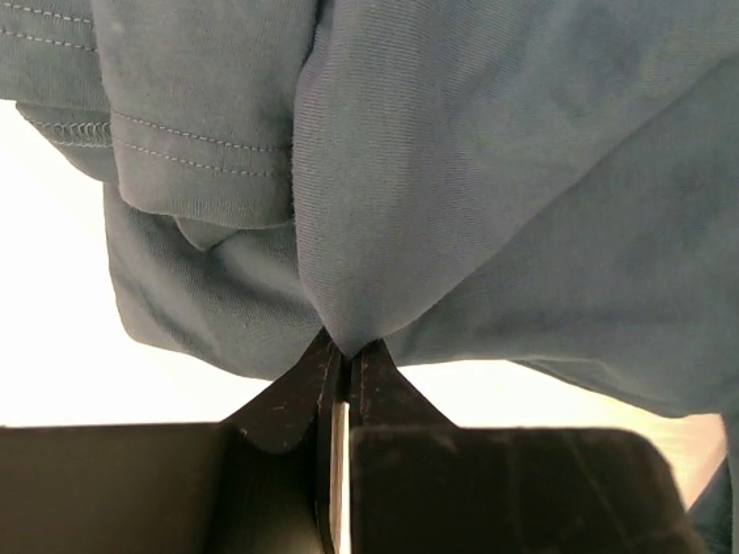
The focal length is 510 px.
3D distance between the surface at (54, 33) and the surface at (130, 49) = 0.8 inches
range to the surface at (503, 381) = 7.8 inches
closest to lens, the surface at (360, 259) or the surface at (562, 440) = the surface at (562, 440)
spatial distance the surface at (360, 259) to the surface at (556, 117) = 2.3 inches
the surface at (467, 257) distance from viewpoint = 5.0 inches
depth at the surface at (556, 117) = 4.8 inches
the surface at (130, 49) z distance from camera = 4.1 inches
